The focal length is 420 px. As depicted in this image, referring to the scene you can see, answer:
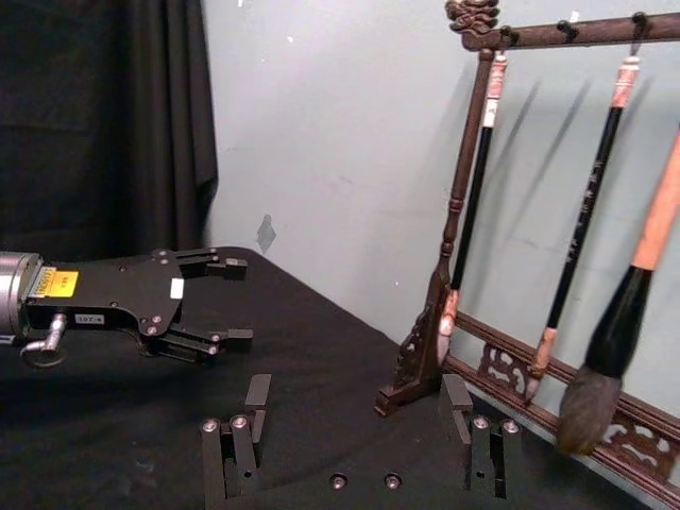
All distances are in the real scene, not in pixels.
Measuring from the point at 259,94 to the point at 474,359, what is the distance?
566mm

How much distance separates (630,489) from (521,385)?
4.53 inches

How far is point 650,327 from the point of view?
1.013 feet

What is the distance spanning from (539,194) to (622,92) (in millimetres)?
125

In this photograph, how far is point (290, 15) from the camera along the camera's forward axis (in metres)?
0.63

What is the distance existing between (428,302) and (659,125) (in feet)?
0.72

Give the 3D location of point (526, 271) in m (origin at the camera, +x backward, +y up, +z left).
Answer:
(-0.382, -0.015, -0.173)

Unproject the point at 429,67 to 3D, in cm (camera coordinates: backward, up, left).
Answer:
(-43.8, 19.8, -9.7)

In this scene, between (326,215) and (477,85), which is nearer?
(477,85)

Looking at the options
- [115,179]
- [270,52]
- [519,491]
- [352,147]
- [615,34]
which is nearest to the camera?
[519,491]

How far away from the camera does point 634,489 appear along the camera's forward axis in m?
0.33

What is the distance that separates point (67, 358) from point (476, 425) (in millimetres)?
433

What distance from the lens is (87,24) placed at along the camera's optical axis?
0.76m

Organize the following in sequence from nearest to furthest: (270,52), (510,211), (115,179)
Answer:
(510,211) → (270,52) → (115,179)

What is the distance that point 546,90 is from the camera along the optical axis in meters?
0.35

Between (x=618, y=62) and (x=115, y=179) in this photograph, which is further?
(x=115, y=179)

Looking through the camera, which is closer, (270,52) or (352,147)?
(352,147)

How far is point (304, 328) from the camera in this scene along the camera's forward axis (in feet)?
1.76

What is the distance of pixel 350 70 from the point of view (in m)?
0.54

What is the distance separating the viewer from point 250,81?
2.455ft

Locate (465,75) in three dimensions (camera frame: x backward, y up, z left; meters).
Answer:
(-0.406, 0.175, -0.125)

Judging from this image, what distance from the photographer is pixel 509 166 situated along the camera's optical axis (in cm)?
38.1

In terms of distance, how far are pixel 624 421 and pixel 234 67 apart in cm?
79.3
